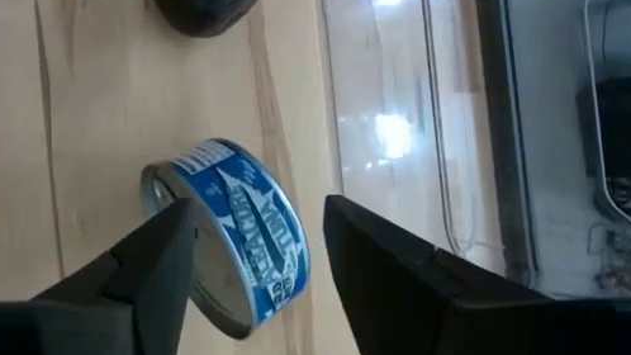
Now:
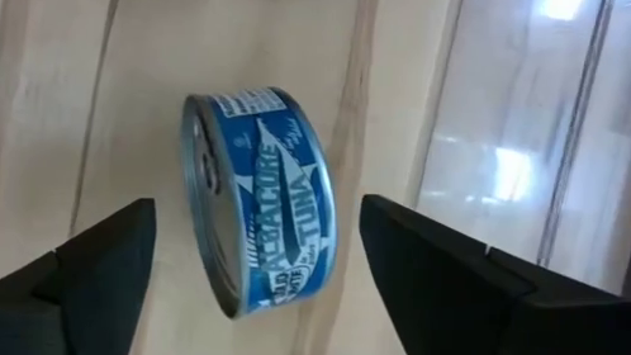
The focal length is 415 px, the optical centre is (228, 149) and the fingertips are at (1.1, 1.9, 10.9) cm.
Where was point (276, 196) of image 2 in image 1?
[253, 224]
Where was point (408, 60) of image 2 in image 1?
[302, 79]
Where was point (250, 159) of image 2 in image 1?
[225, 202]
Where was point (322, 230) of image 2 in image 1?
[294, 237]
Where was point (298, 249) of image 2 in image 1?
[282, 259]
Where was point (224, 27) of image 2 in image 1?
[150, 96]
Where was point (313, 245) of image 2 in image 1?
[292, 251]
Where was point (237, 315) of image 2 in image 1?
[251, 330]
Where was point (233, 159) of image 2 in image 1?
[211, 206]
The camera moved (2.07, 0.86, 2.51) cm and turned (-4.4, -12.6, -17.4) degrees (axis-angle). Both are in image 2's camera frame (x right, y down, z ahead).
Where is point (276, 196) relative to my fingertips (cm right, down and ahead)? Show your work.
In image 1: (253, 224)
Lens distortion: small
Corrected for the turn = (253, 224) rotated by (4.4, 12.6, 17.4) degrees = (325, 212)
Disparity in x = 325 − 276 = 49 px
Pixels from centre = 325 − 228 = 97 px
Depth = (focal length × move right − pixels from centre × move ahead) ÷ disparity = (415 × 2.07 − 97 × 2.51) ÷ 49 = (859.05 − 243.47) ÷ 49 = 615.58 ÷ 49 = 12.6 cm
Right of the camera = (x − centre x) × depth ÷ focal length = (276 − 228) × 12.6 ÷ 415 = 1.5 cm
Down from the camera = (y − centre y) × depth ÷ focal length = (196 − 149) × 12.6 ÷ 415 = 1.4 cm
From the fingertips = (right, down, depth) − fingertips = (1.5, 1.4, 12.6) − (1.1, 1.9, 10.9) = (0.4, -0.5, 1.7) cm
Between the fingers? no
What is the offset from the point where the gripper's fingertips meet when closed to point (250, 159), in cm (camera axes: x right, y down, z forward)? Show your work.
In image 1: (225, 202)
Lens distortion: small
Corrected for the turn = (225, 202) rotated by (4.4, 12.6, 17.4) degrees = (305, 181)
Disparity in x = 305 − 250 = 55 px
Pixels from centre = 305 − 228 = 77 px
Depth = (focal length × move right − pixels from centre × move ahead) ÷ disparity = (415 × 2.07 − 77 × 2.51) ÷ 55 = (859.05 − 193.27) ÷ 55 = 665.78 ÷ 55 = 12.1 cm
Right of the camera = (x − centre x) × depth ÷ focal length = (250 − 228) × 12.1 ÷ 415 = 0.6 cm
Down from the camera = (y − centre y) × depth ÷ focal length = (159 − 149) × 12.1 ÷ 415 = 0.3 cm
From the fingertips = (right, down, depth) − fingertips = (0.6, 0.3, 12.1) − (1.1, 1.9, 10.9) = (-0.5, -1.6, 1.2) cm
Between the fingers? no
